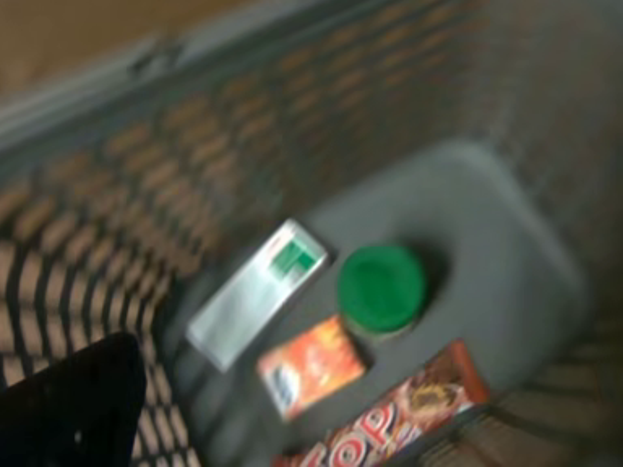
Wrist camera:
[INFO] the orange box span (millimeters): 79
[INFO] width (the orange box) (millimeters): 51
